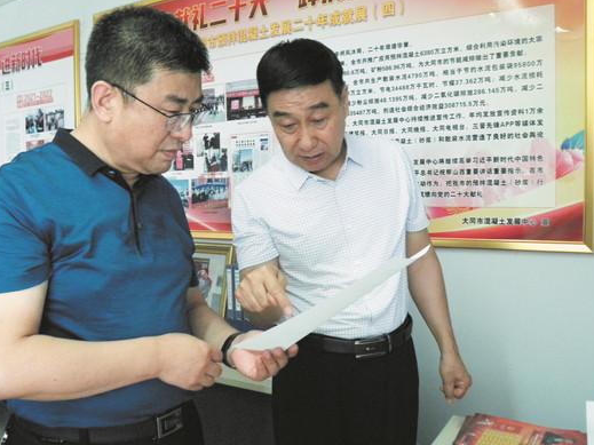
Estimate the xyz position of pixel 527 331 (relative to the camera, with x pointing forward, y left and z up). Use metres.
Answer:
(1.95, -0.78, -0.37)

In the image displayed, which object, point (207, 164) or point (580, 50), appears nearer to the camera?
point (580, 50)

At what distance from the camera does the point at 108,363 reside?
2.77 feet

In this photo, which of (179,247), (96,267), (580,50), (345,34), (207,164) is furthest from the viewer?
(207,164)

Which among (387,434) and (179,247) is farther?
(387,434)

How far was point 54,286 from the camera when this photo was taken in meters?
0.94

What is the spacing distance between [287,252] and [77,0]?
92.5 inches

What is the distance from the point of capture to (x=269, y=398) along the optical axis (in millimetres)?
2089

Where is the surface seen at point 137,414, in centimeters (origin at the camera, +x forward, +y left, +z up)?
(101, 29, -36)

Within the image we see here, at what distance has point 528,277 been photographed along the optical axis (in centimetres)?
194

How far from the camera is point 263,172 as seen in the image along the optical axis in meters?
1.55

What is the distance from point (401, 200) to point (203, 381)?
0.81 meters

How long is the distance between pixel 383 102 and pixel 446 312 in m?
0.93

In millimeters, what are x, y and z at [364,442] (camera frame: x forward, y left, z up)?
(1412, -169, -553)

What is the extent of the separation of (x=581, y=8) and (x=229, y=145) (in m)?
1.44

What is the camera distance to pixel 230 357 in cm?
108

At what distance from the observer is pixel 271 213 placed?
1496 millimetres

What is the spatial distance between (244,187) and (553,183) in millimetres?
1027

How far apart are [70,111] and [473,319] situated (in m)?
2.41

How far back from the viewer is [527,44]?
1869 mm

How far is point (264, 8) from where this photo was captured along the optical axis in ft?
7.87

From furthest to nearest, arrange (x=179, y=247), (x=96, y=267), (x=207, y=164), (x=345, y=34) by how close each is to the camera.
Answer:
(x=207, y=164)
(x=345, y=34)
(x=179, y=247)
(x=96, y=267)

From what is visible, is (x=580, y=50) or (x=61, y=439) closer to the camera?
(x=61, y=439)
